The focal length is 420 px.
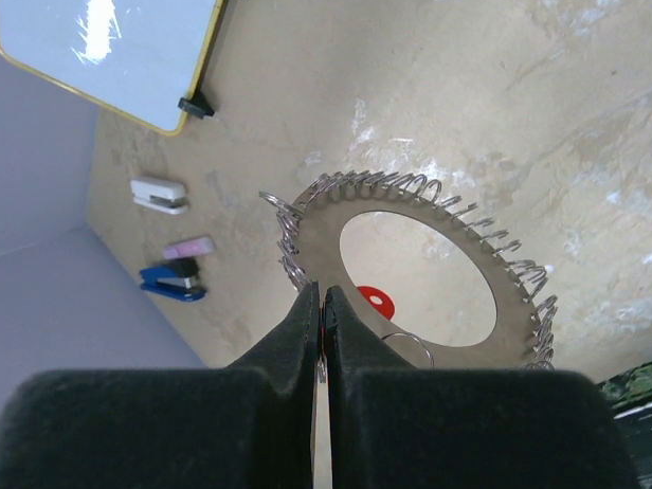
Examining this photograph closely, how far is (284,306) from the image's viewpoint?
571mm

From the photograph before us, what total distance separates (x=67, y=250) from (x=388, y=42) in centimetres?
74.6

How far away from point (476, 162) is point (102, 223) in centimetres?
71.4

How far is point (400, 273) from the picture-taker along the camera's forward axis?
440 millimetres

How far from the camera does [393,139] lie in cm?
38.9

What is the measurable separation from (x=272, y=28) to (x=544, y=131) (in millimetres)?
278

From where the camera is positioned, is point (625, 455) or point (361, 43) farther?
point (361, 43)

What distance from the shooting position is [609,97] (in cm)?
28.4

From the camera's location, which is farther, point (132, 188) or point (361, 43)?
point (132, 188)

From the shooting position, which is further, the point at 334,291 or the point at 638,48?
the point at 638,48

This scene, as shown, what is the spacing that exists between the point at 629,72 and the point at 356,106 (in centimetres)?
21.6

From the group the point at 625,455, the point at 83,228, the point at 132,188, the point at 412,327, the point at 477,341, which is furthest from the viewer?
the point at 83,228

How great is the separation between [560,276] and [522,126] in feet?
0.427

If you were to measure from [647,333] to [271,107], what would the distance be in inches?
16.15

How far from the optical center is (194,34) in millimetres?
441

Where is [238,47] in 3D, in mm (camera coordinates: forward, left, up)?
(454, 95, 214)

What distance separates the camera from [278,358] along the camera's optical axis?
8.4cm

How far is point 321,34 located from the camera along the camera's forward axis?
393mm

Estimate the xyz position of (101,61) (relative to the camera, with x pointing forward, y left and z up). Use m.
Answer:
(0.468, 0.251, 0.204)

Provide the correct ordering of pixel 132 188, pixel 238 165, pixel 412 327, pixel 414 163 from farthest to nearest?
1. pixel 132 188
2. pixel 238 165
3. pixel 412 327
4. pixel 414 163

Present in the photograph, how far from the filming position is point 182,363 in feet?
2.538

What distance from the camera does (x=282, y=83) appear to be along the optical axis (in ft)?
1.439

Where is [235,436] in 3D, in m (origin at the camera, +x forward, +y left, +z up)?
(0.031, 0.007, -0.015)
